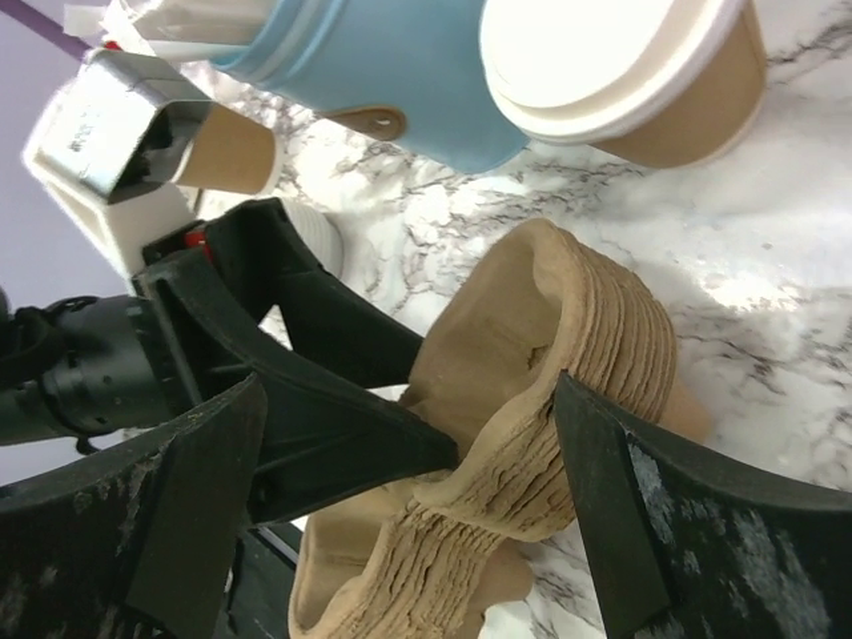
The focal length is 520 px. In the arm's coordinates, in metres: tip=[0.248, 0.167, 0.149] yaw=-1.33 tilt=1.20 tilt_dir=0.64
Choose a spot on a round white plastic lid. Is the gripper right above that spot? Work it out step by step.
Round white plastic lid: pixel (590, 87)
Going straight down, the gripper lands at: (626, 395)
Gap right in the image ≈ 0.044 m (measured parallel to the ground, though from here the point appears left of the landing spot)
Gap up in the image ≈ 0.091 m
Image right, in the arm's axes = (cos(yaw), sin(yaw)) = (cos(-1.33), sin(-1.33)) = (0.238, -0.971)
Image up, in the arm's axes = (-sin(yaw), cos(yaw)) = (0.971, 0.238)
Move = gap right × image right + gap up × image up = 0.044 × (0.238, -0.971) + 0.091 × (0.971, 0.238) = (0.099, -0.021) m
Target = tip + move = (0.248, 0.167) + (0.099, -0.021) = (0.347, 0.146) m
Length of the move = √(0.099² + (-0.021)²) = 0.101 m
Lined up (within 0.02 m)? 0.101 ≥ 0.02, so no
